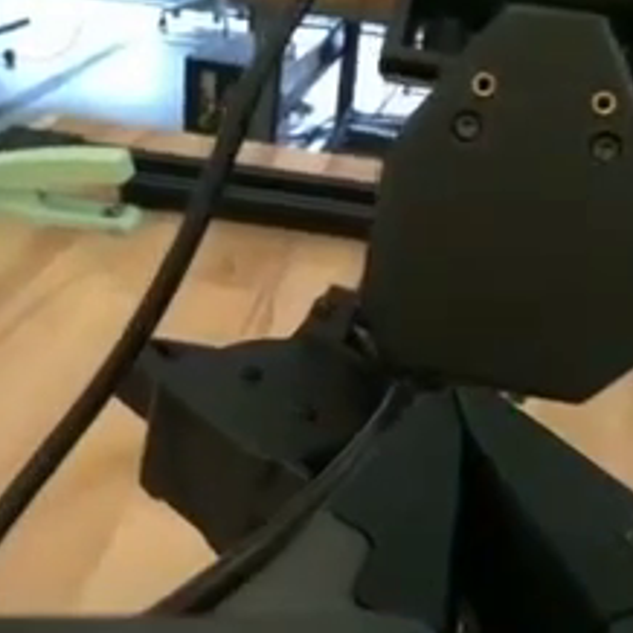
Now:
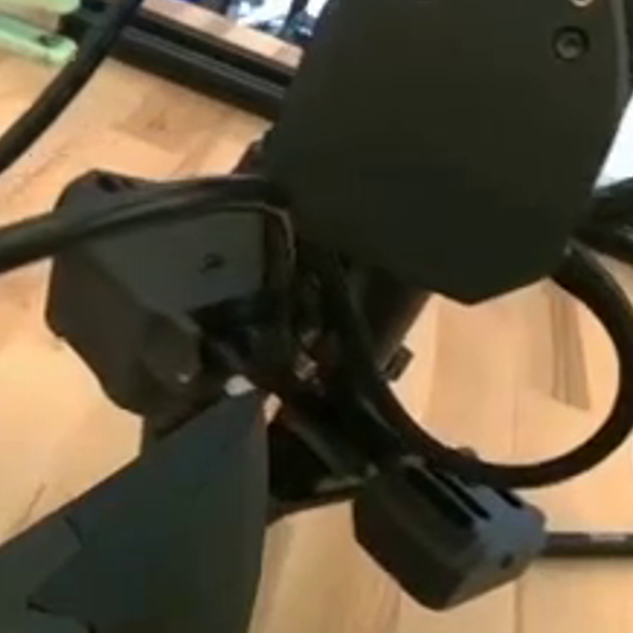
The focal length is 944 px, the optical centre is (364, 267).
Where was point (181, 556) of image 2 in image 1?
on the gripper
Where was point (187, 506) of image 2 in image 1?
on the gripper
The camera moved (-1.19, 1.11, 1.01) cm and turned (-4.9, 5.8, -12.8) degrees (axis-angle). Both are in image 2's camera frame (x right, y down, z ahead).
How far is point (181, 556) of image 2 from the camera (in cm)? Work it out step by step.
Match in image 1: it moves with the camera, so can't triangulate
Depth by eye ≈ 7.2 cm
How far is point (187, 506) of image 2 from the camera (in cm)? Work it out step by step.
Match in image 1: it moves with the camera, so can't triangulate
Depth by eye ≈ 7.6 cm
